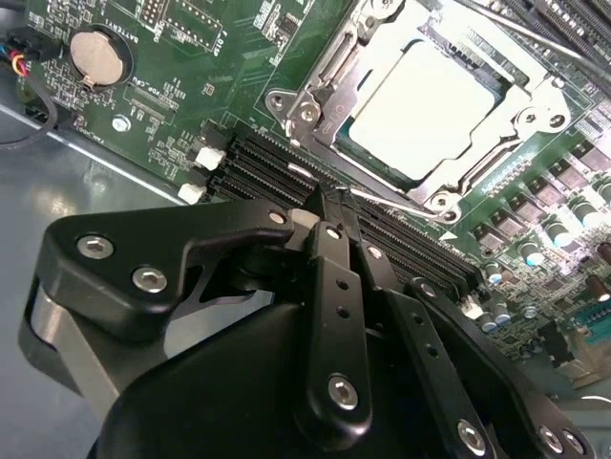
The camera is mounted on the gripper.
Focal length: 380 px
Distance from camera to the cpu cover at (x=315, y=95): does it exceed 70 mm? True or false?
true
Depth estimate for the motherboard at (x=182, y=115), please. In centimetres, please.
15.9
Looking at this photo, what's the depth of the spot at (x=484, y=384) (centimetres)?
9.2
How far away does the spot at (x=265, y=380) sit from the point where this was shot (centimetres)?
6.7
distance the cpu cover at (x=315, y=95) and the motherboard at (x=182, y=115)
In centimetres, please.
5.7
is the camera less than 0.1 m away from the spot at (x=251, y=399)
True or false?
true
